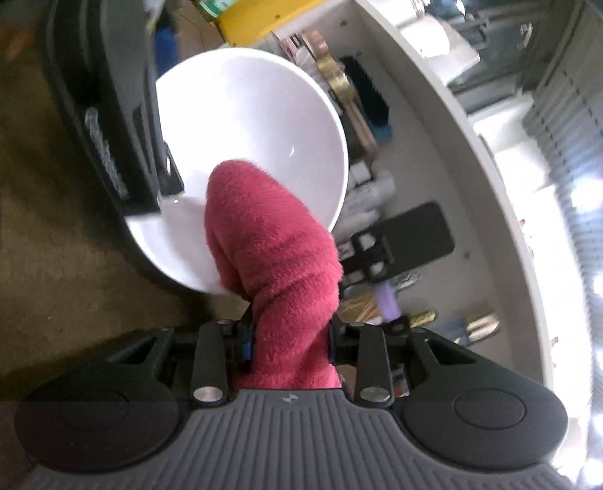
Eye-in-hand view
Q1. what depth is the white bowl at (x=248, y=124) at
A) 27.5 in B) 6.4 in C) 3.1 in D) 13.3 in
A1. B

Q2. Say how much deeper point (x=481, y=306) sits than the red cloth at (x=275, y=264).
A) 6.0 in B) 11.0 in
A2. B

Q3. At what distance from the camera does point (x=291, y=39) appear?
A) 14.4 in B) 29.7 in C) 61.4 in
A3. A

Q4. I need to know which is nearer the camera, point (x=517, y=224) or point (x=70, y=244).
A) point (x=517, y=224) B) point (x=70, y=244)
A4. B

